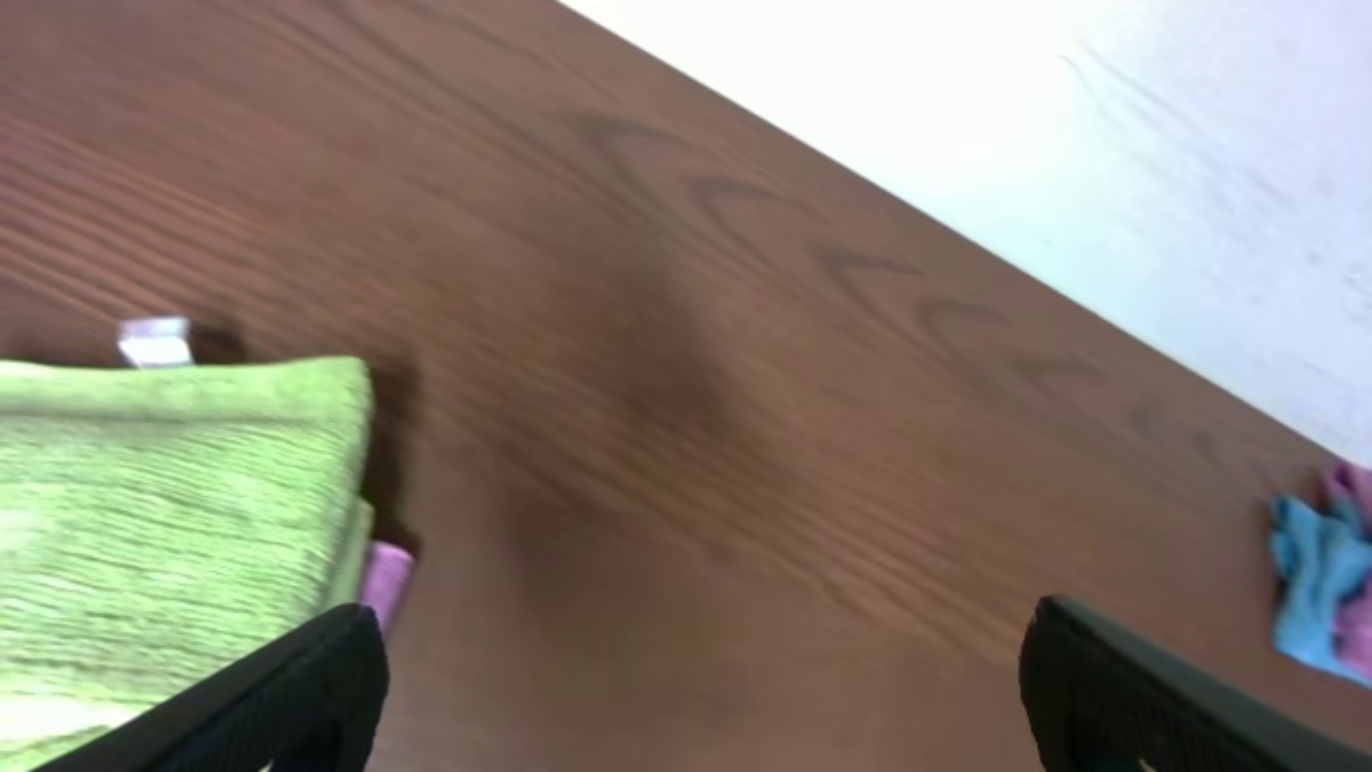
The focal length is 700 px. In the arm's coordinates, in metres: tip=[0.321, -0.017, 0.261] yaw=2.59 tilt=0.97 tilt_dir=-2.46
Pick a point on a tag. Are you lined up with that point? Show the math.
Tag: pixel (155, 339)
Spot straight below the gripper: (427, 682)
Gap right in the picture ≈ -0.131 m
Gap up in the picture ≈ 0.125 m
Picture right, in the arm's axes = (cos(yaw), sin(yaw)) = (cos(2.59), sin(2.59)) = (-0.852, 0.524)
Picture up, in the arm's axes = (-sin(yaw), cos(yaw)) = (-0.524, -0.852)
Move = gap right × picture right + gap up × picture up = -0.131 × (-0.852, 0.524) + 0.125 × (-0.524, -0.852) = (0.046, -0.175) m
Goal = tip + move = (0.321, -0.017) + (0.046, -0.175) = (0.367, -0.192) m
Length of the move = √(0.046² + (-0.175)²) = 0.181 m
Lined up (within 0.02 m)? 0.181 ≥ 0.02, so no
